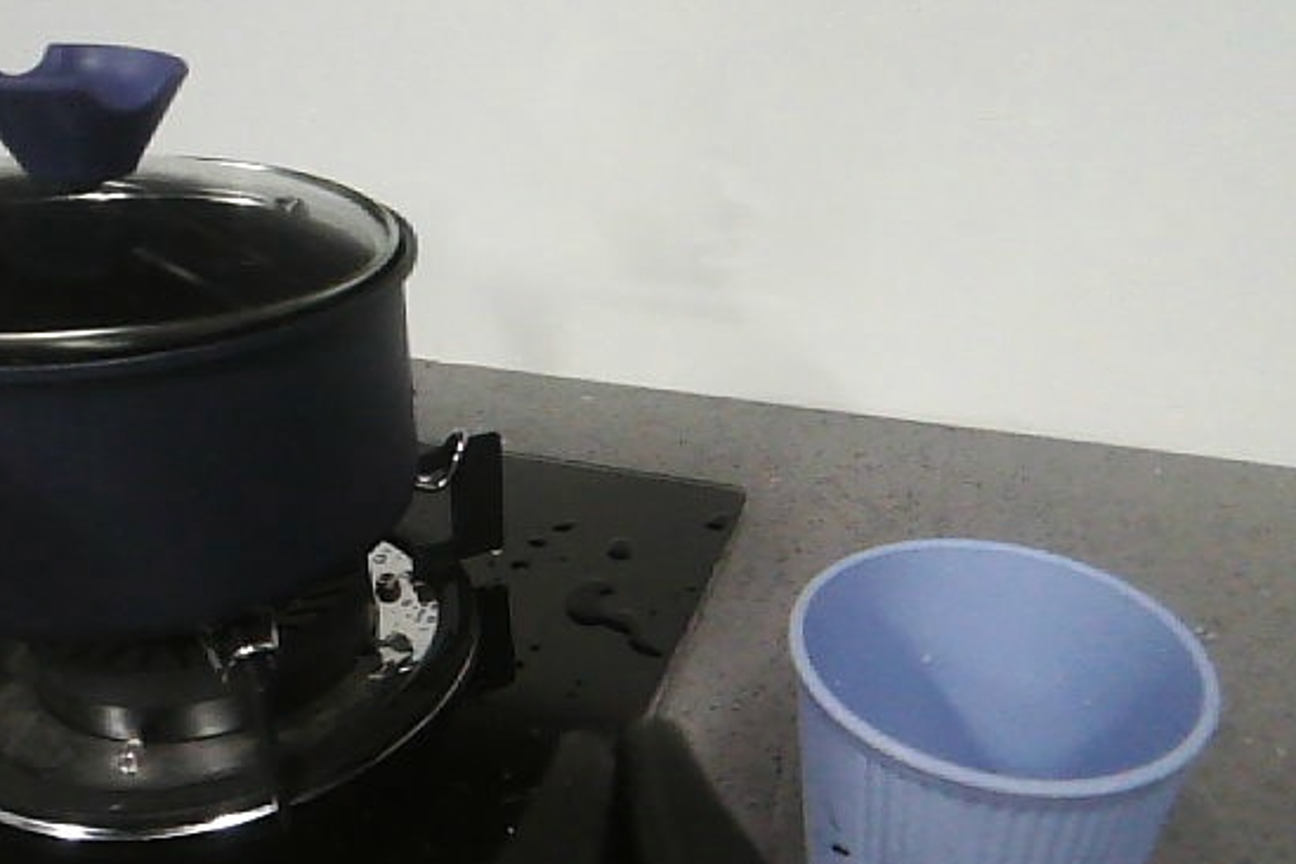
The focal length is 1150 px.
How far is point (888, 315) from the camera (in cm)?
56.2
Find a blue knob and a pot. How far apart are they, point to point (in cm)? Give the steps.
Blue knob: at (64, 109), depth ≈ 30.7 cm
Pot: at (126, 461), depth ≈ 28.6 cm
Gap in the image plane ≈ 9.7 cm
Depth gap = 30.7 - 28.6 = 2.1 cm
Total distance = sqrt(gap in the image plane^2 + depth gap^2) = sqrt(9.7^2 + 2.1^2) = 9.9 cm
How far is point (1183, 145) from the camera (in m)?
0.495
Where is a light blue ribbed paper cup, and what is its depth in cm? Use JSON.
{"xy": [997, 782], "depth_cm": 20.8}
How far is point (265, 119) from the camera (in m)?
0.598
